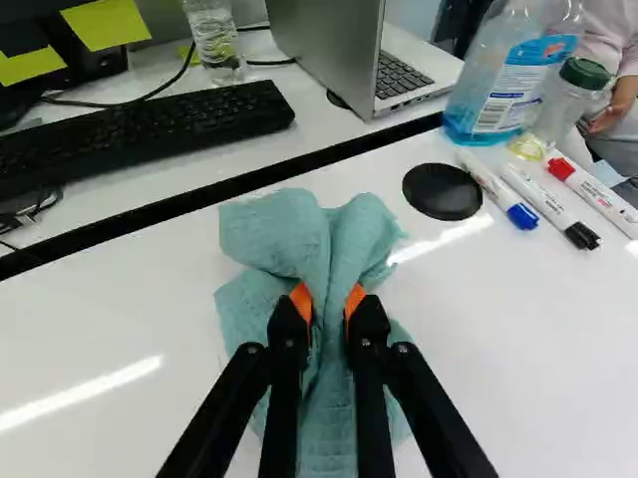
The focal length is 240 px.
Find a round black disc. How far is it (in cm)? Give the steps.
Location: (443, 190)
Opposite edges: (403, 191), (481, 191)
Size in pixels = 481 - 403 = 78 px
True size ≈ 9.0 cm
Depth = focal length · true size / size in pixels = 240 · 9.0 / 78 = 27.7 cm
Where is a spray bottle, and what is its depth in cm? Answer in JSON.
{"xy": [493, 95], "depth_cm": 25.6}
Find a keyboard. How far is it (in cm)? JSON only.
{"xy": [150, 124], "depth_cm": 28.6}
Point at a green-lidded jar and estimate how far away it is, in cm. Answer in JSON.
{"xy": [568, 106], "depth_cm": 24.8}
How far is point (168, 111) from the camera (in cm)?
30.3
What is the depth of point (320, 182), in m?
0.282
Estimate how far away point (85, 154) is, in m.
0.258
